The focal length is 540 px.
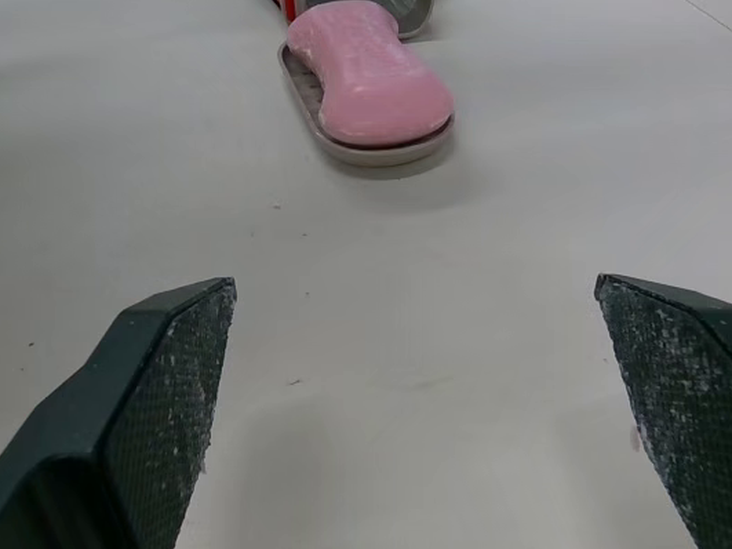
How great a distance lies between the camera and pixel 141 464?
6.5 centimetres

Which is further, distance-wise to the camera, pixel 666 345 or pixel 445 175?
pixel 445 175

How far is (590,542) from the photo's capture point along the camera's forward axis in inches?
4.31

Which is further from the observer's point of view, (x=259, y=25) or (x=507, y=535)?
(x=259, y=25)

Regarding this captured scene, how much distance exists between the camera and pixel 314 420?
0.419 feet

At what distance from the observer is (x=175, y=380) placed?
7.4 cm

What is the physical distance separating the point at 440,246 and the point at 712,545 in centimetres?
10.9

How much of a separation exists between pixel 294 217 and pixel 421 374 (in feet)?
0.233

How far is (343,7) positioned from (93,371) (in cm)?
20.9

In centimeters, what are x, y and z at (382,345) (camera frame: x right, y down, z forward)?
(0.4, 1.9, 14.3)

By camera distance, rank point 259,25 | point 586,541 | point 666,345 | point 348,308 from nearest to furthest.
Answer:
point 666,345 → point 586,541 → point 348,308 → point 259,25

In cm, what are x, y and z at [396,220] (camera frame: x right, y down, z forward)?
(1.0, -1.8, 17.7)

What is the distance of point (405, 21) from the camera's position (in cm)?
26.0

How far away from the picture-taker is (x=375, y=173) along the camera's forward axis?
0.638 feet

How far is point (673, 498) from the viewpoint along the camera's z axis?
8.1 cm

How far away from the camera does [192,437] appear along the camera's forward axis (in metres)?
0.082

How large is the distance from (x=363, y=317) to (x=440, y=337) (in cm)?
2.2

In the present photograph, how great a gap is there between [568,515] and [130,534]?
0.088 m

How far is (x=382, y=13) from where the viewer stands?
232 mm

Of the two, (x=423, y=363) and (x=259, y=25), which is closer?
(x=423, y=363)

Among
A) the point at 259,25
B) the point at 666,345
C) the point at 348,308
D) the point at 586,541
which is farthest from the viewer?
the point at 259,25

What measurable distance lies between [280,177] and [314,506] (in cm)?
11.7

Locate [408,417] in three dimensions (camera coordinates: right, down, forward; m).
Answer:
(0.010, 0.034, 0.129)
